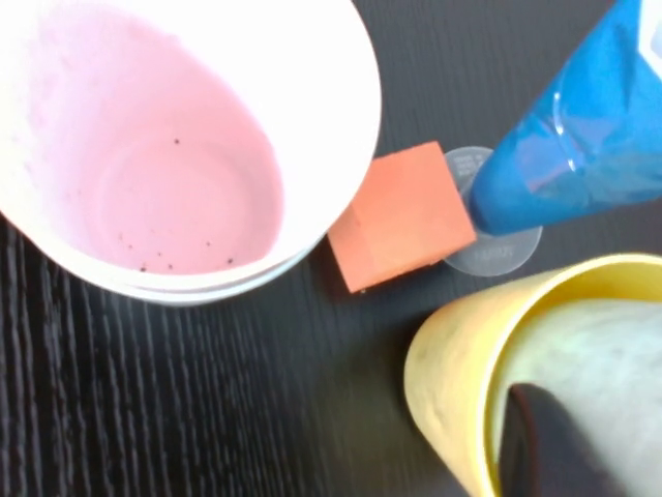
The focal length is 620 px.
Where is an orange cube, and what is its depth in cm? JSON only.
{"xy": [405, 222], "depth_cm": 18.8}
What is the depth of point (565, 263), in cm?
24.0
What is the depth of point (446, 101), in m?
0.241
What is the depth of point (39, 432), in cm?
18.5
